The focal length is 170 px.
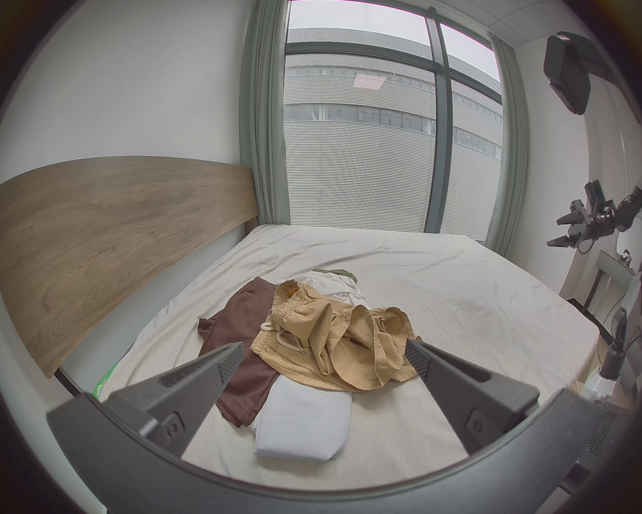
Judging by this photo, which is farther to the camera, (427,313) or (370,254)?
(370,254)

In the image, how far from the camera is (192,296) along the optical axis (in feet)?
1.629

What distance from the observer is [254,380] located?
0.259m

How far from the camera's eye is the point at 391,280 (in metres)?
0.664

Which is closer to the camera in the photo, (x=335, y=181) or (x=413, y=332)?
(x=413, y=332)

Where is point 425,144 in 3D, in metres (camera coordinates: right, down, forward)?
(0.956, -1.029, 1.251)

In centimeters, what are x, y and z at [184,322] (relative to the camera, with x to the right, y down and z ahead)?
(-38.9, 18.4, 39.4)

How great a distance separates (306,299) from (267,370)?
177 mm

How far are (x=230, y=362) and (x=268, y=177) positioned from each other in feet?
4.554

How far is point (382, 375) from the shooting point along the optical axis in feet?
0.854

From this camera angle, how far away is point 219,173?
2.624 ft

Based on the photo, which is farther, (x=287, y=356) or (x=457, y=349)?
(x=457, y=349)

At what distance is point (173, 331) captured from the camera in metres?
0.357

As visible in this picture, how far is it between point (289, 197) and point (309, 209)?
20.4 centimetres

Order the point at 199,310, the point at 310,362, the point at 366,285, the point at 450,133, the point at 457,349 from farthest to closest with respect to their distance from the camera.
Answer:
the point at 450,133 > the point at 366,285 > the point at 199,310 > the point at 457,349 > the point at 310,362

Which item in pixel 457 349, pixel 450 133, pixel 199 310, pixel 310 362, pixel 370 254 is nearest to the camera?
pixel 310 362

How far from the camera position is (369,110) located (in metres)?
1.166

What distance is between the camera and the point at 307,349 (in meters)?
0.328

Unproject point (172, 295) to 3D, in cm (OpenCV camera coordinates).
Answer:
(-57.0, 14.6, 53.1)

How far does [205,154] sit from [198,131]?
5.35 inches

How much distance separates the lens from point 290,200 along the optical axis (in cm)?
146.1

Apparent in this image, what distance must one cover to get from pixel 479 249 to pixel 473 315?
0.983 metres

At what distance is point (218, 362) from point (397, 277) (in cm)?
71.5
